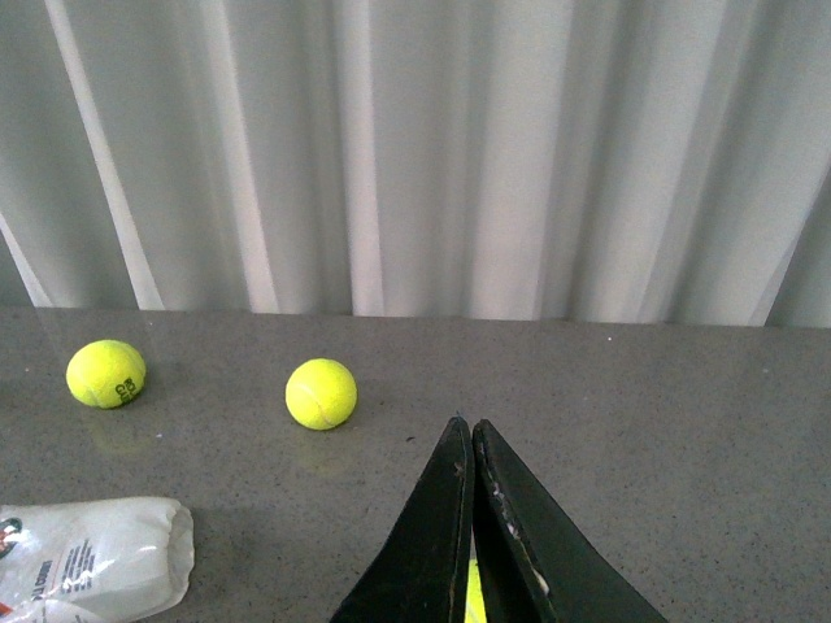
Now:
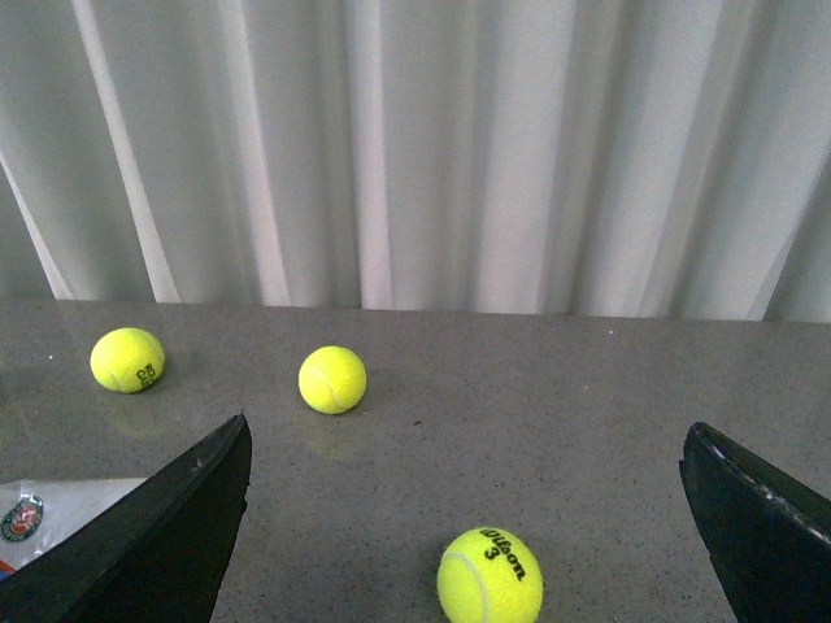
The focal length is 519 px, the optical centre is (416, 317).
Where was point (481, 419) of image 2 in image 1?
hidden
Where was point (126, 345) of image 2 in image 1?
[104, 359]
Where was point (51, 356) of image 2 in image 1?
[27, 368]
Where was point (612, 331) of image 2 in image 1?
[611, 338]
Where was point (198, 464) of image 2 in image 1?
on the gripper
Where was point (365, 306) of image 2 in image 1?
[356, 313]
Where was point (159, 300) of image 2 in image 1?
[142, 307]
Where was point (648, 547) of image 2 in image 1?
[653, 573]
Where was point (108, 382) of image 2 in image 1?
[85, 397]
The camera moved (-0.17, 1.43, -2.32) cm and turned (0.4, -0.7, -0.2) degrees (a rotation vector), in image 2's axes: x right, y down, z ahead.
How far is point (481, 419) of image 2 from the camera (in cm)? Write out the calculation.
Same point in image 1: hidden, so can't triangulate
Depth ≈ 53.3 cm
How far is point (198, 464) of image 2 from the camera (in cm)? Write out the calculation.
Same point in image 1: it moves with the camera, so can't triangulate
Depth ≈ 8.2 cm
